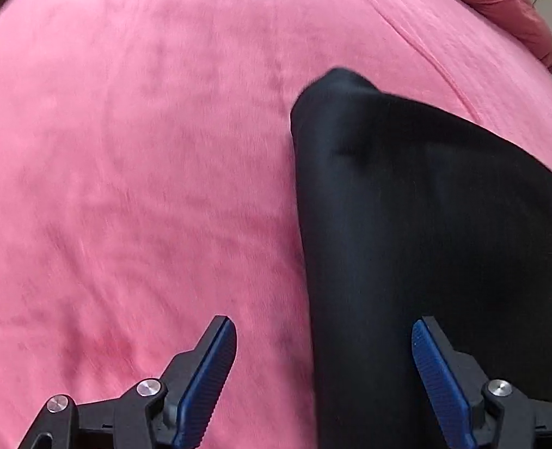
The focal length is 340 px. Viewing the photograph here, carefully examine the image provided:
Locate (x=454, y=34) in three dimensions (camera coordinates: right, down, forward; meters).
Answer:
(0.355, -0.404, 0.541)

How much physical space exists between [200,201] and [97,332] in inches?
3.71

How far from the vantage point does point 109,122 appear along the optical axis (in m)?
0.201

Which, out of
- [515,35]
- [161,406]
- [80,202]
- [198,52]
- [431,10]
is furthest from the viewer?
[515,35]

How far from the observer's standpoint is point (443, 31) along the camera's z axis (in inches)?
20.32

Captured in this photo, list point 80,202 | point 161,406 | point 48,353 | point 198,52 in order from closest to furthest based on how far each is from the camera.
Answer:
point 161,406, point 48,353, point 80,202, point 198,52

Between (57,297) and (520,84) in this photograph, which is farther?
(520,84)

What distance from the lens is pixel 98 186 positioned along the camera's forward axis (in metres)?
0.180

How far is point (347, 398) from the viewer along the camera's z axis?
0.134m

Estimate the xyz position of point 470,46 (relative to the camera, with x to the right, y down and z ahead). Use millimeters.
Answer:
(391, -380, 541)

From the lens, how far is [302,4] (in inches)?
14.11

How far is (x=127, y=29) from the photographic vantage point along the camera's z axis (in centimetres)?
25.0

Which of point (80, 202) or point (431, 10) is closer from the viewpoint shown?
point (80, 202)

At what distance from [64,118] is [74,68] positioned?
0.188ft

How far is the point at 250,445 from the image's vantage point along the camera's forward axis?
0.142 meters

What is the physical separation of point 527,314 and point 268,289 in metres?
0.178

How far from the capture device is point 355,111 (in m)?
0.190

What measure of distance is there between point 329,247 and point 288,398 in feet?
0.271

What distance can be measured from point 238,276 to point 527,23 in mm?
1547

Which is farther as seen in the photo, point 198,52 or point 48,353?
point 198,52

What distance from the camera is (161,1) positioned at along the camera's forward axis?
11.15 inches

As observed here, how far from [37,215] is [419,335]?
0.668ft

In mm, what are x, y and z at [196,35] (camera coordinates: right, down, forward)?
(-78, -172, 268)
